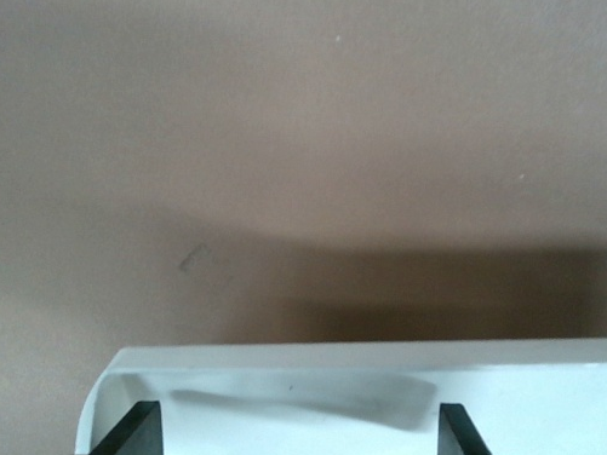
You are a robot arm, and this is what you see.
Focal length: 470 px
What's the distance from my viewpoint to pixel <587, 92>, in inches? I'd say 7.3 in.
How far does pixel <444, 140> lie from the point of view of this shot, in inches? I'd say 7.9 in.
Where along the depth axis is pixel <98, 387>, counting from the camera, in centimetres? About 15.4 cm from the camera.
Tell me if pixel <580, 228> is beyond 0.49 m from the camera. No
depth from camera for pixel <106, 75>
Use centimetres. The depth is 20.3 cm.
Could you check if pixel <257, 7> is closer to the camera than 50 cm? Yes
